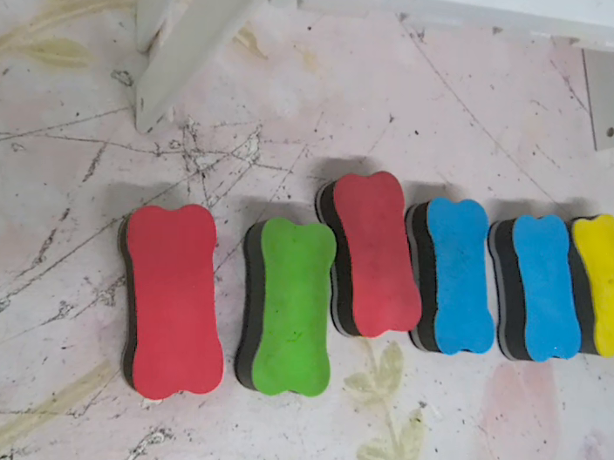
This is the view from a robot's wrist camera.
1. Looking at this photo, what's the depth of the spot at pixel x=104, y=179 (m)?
About 0.245 m
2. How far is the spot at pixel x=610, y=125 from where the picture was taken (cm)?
About 37.4 cm
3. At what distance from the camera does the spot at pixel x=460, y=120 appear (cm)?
About 33.8 cm
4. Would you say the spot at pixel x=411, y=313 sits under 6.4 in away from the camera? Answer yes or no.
No
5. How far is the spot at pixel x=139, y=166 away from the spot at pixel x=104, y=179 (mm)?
About 17 mm
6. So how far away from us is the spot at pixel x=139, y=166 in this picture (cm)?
About 25.3 cm
